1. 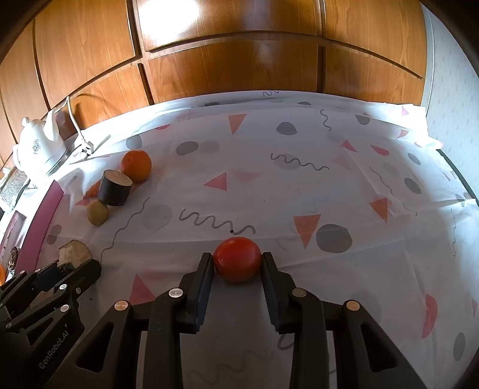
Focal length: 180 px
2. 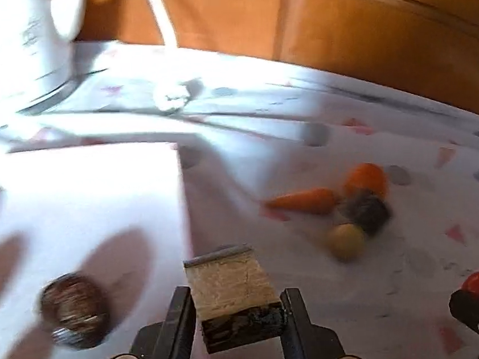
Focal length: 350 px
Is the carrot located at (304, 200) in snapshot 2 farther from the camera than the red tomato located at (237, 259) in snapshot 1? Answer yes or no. yes
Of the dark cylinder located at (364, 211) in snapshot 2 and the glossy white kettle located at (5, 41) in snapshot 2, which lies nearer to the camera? dark cylinder
